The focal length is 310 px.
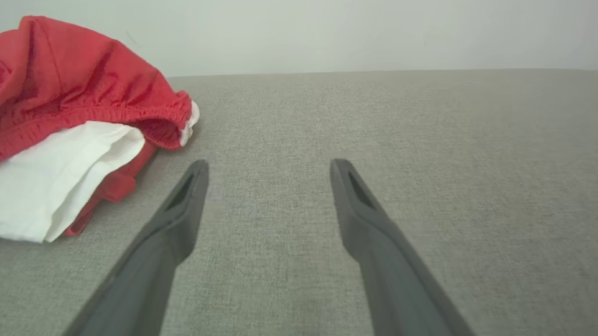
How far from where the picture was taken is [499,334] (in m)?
0.172

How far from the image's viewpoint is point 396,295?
2.61 inches

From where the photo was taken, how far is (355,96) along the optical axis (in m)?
0.366

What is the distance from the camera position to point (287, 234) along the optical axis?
20.9 centimetres

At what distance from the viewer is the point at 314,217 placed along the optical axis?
22.0cm

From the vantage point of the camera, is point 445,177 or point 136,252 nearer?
point 136,252

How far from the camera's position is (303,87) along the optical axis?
0.390m

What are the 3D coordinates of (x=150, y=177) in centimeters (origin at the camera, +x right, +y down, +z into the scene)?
(-12.8, 0.8, 24.6)

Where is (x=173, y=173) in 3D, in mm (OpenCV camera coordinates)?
(-108, 5, 250)

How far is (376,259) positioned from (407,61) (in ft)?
2.103

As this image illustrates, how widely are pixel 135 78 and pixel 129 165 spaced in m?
0.082

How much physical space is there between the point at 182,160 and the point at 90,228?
91 mm

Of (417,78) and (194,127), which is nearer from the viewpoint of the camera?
(194,127)

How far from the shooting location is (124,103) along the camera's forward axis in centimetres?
23.9

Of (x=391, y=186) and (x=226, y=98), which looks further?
(x=226, y=98)

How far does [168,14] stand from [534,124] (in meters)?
0.600

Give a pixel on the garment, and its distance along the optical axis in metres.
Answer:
[34, 122], 0.192 metres

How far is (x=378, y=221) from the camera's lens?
0.082 metres
